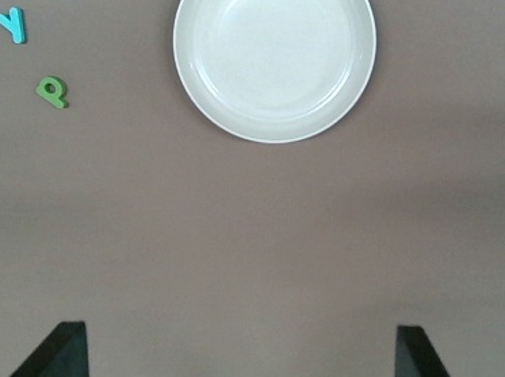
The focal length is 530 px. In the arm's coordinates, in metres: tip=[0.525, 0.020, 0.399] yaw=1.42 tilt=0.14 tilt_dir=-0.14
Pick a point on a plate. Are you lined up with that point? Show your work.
Plate: at (275, 33)
Spot straight below the gripper: (266, 107)
Offset right in the image ≈ 0.011 m
Offset up in the image ≈ 0.075 m
Image right, in the arm's axes = (cos(yaw), sin(yaw)) = (cos(1.42), sin(1.42)) = (0.150, 0.989)
Image up, in the arm's axes = (-sin(yaw), cos(yaw)) = (-0.989, 0.150)
Move = offset right × image right + offset up × image up = 0.011 × (0.150, 0.989) + 0.075 × (-0.989, 0.150) = (-0.073, 0.022) m
Target = tip + move = (0.525, 0.020) + (-0.073, 0.022) = (0.452, 0.042) m
Distance to move = √((-0.073)² + 0.022²) = 0.076 m
Lined up (within 0.02 m)? 0.076 ≥ 0.02, so no
